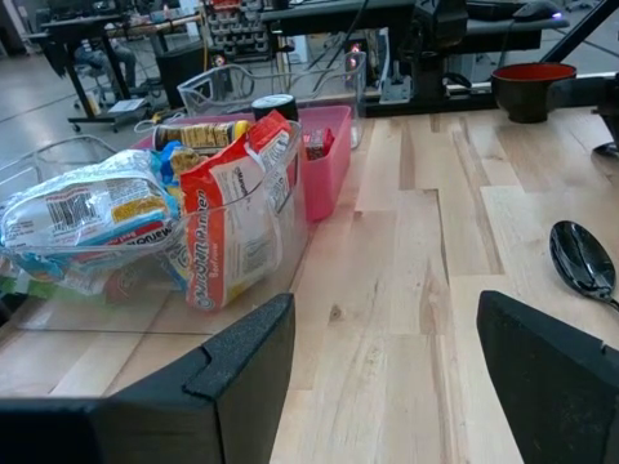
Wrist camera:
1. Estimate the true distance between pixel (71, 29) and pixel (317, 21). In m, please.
2.84 m
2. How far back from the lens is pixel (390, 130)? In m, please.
0.63 m
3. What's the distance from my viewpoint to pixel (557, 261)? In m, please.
0.29 m
